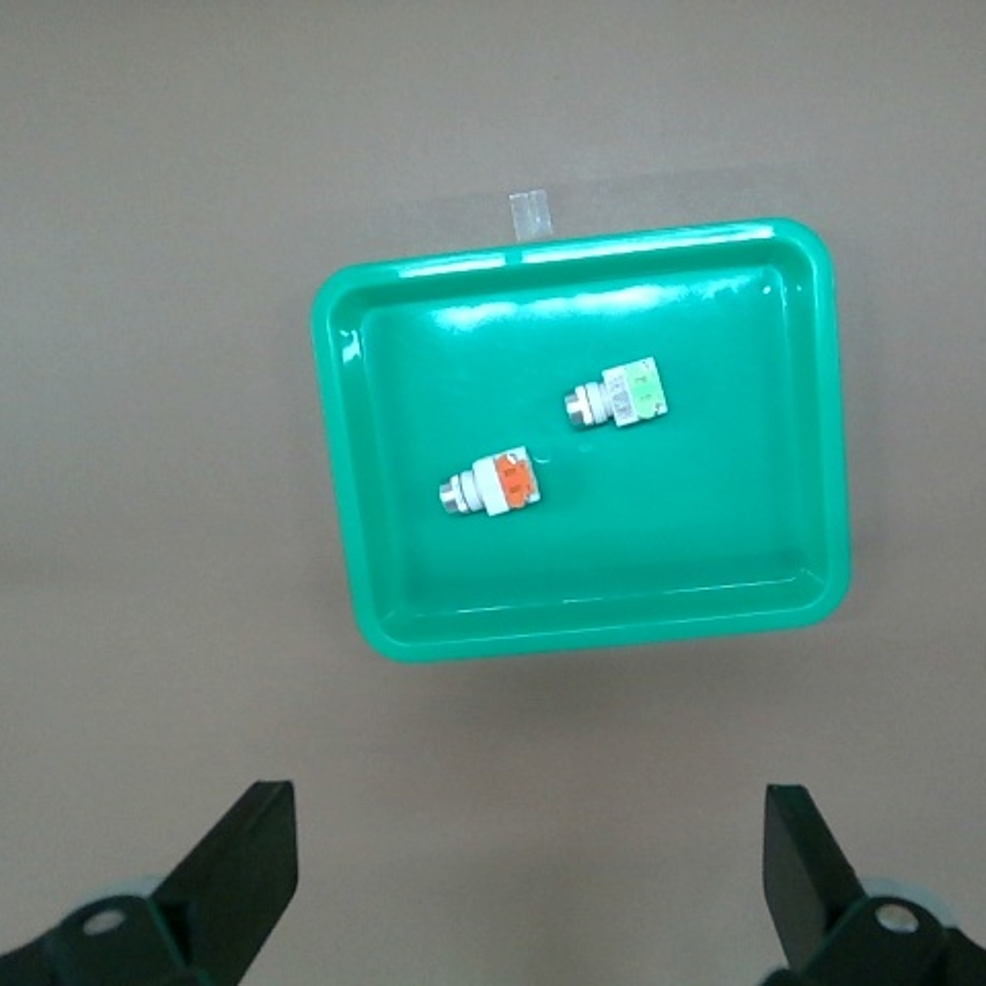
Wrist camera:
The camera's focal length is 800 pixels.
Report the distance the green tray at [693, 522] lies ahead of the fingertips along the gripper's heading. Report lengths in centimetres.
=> 38.7 cm along the approach axis.
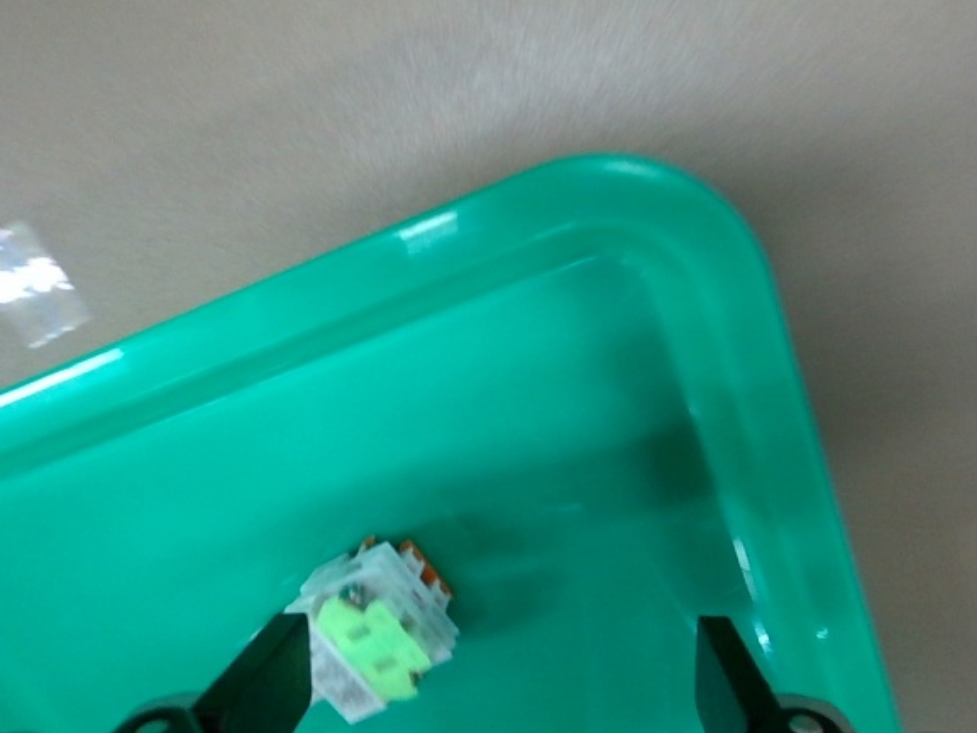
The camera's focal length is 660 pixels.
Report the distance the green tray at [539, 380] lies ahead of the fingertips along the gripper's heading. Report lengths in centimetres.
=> 1.9 cm along the approach axis.
